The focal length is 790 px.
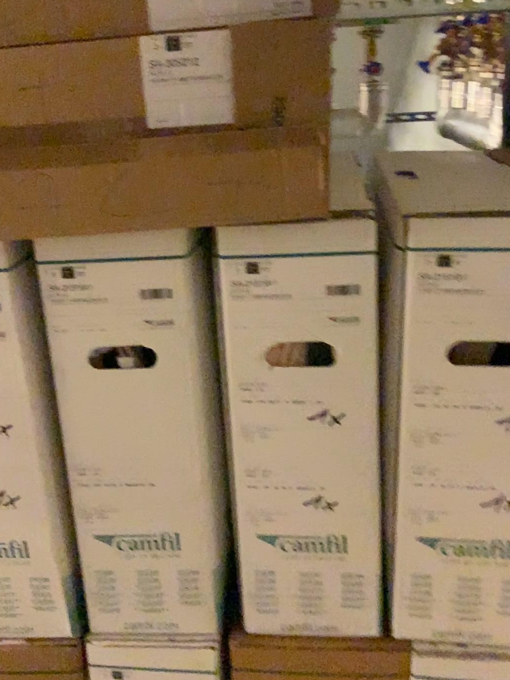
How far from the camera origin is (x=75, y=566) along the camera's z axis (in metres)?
1.17

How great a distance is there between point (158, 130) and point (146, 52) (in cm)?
8

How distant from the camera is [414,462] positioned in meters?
1.06

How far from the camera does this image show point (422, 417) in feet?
3.42

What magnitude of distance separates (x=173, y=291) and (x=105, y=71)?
28cm

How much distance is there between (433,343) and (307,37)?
0.41 m

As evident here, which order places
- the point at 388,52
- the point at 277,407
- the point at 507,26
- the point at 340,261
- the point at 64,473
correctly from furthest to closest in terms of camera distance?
the point at 388,52 → the point at 507,26 → the point at 64,473 → the point at 277,407 → the point at 340,261

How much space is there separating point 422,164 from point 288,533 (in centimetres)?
56

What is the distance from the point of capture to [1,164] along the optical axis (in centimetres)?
89

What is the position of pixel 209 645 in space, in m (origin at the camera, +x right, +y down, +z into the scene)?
(-0.07, 0.45, 1.18)

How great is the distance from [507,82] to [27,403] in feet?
3.99

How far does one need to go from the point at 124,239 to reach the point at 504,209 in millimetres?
472

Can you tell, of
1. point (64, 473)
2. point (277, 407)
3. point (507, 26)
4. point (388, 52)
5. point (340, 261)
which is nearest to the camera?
point (340, 261)

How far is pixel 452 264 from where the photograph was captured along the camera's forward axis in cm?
98

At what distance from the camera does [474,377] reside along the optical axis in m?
1.02

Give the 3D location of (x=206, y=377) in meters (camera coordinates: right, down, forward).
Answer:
(-0.06, 0.05, 1.06)

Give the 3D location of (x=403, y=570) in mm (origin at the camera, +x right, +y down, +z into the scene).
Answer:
(205, 317, 1117)

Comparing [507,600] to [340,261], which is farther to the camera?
[507,600]

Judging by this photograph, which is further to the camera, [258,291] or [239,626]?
[239,626]

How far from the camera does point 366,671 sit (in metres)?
1.16

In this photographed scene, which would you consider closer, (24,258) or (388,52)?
(24,258)

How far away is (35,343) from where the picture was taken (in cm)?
104

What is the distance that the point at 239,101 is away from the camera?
2.78 feet
